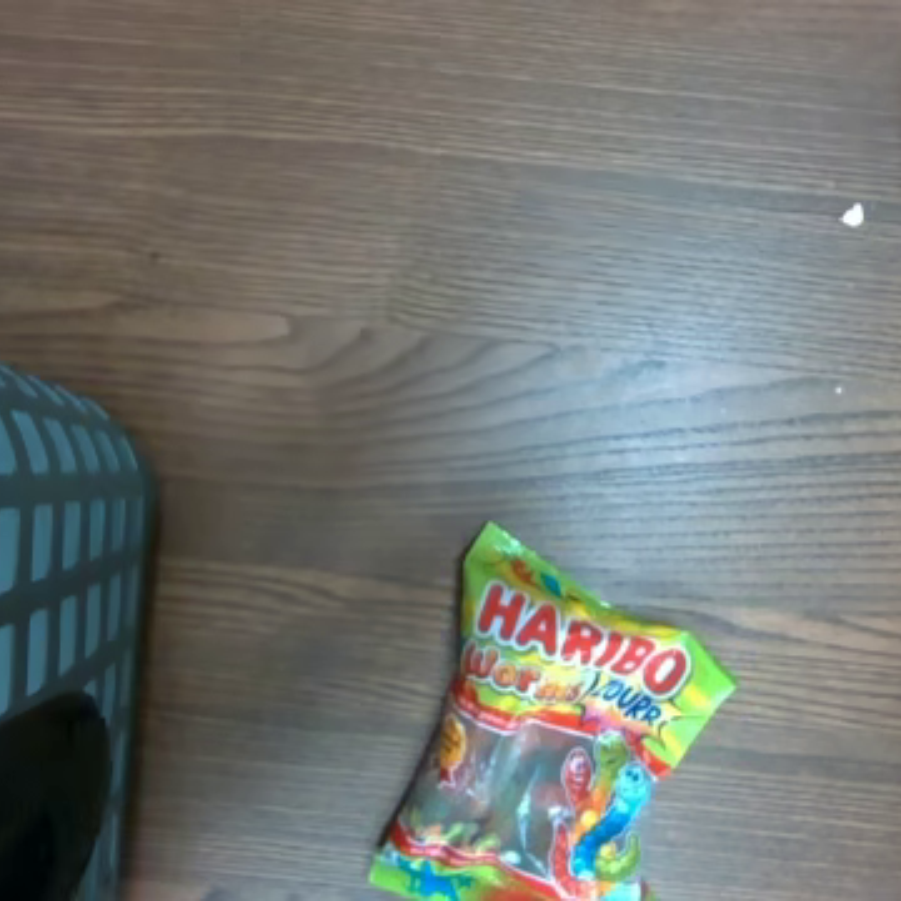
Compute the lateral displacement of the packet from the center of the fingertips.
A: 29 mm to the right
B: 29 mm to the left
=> A
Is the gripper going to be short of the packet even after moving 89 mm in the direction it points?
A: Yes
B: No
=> A
